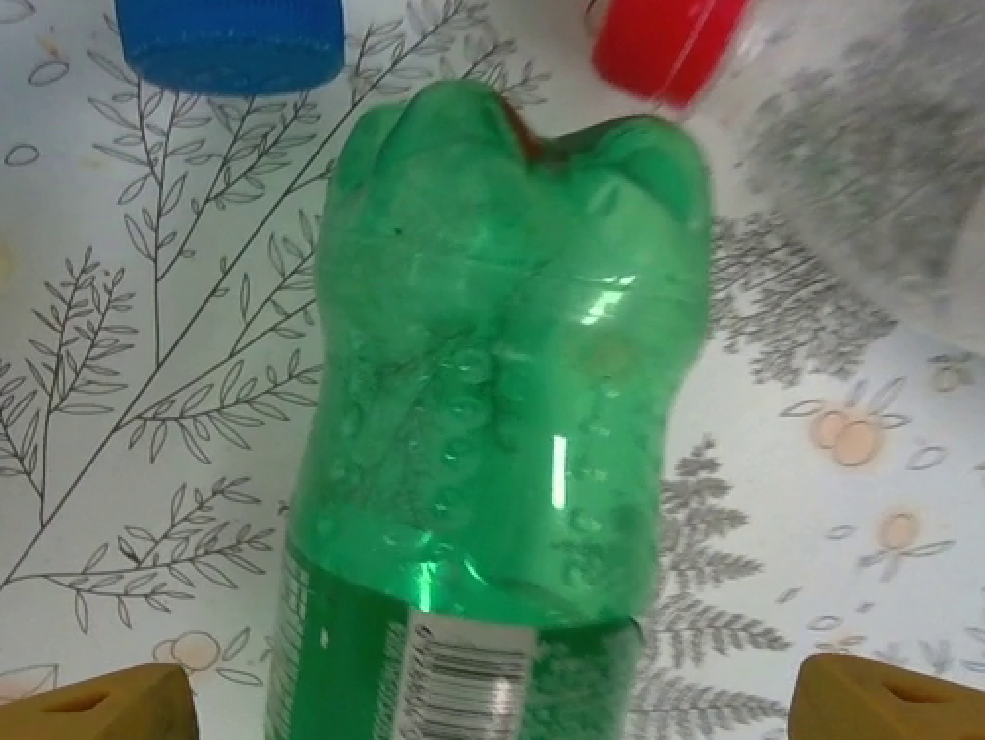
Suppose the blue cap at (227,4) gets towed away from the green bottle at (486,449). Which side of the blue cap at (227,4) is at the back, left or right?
Right.
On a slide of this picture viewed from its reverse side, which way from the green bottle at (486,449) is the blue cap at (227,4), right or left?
Right.
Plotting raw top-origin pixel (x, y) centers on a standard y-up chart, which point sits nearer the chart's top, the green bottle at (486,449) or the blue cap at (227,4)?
The green bottle.
